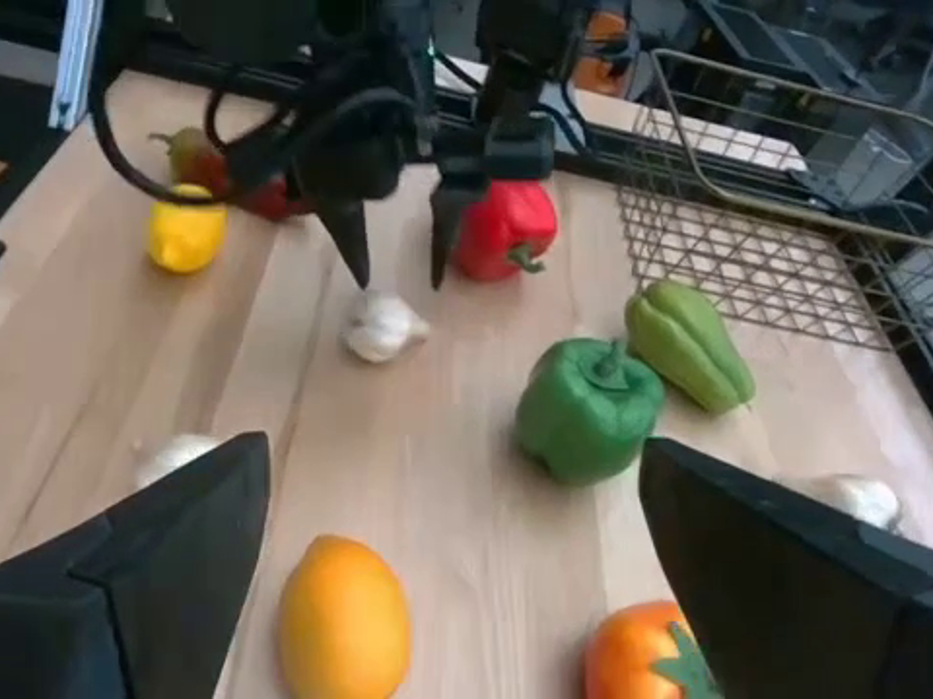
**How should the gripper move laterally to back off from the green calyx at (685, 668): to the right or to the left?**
Left

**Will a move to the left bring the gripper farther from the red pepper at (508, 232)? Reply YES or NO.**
YES

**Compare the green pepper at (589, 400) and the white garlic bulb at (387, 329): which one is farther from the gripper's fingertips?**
The white garlic bulb

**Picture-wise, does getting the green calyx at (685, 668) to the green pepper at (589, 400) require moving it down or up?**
Up

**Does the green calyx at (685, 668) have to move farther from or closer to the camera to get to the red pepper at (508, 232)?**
Farther

